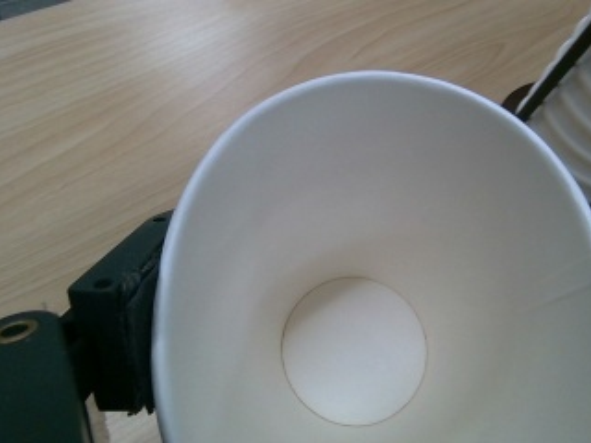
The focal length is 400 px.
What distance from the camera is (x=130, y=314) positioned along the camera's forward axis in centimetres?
6.6

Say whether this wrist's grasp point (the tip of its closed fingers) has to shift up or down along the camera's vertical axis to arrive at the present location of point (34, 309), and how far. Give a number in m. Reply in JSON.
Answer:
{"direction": "down", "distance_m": 0.037}

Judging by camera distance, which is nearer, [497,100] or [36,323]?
[36,323]

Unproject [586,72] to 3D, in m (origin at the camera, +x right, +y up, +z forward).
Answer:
(0.128, 0.066, 0.166)

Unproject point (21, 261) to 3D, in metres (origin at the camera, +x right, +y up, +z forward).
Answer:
(-0.127, -0.018, 0.196)

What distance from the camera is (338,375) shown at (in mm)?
146

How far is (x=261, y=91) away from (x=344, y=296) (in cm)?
15.0

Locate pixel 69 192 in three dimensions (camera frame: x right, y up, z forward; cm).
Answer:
(-11.4, 1.5, 21.3)

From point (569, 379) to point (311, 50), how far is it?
9.84 inches

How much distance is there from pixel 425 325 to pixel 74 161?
19.5cm

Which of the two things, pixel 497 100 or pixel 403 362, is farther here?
pixel 497 100

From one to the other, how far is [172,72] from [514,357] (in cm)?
24.3

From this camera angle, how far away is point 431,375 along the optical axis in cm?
12.8

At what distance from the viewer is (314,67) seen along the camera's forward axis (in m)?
0.26

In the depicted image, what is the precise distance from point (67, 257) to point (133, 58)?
0.13 metres

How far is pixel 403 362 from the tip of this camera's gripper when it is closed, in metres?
0.06

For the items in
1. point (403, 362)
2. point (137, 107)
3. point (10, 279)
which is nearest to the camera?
point (403, 362)

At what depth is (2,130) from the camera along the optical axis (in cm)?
23.0

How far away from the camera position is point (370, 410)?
0.458 feet

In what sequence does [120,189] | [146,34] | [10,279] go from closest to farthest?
1. [10,279]
2. [120,189]
3. [146,34]

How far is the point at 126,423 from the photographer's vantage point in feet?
0.54

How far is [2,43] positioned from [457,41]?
0.979 ft

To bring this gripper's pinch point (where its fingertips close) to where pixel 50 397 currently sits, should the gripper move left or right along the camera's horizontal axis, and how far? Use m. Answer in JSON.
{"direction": "left", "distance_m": 0.050}

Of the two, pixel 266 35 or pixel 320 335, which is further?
pixel 266 35

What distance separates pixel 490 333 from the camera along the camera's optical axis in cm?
9.6

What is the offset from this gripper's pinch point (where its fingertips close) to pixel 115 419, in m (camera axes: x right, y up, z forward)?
(-0.089, -0.075, 0.051)

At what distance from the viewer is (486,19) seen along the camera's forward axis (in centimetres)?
29.7
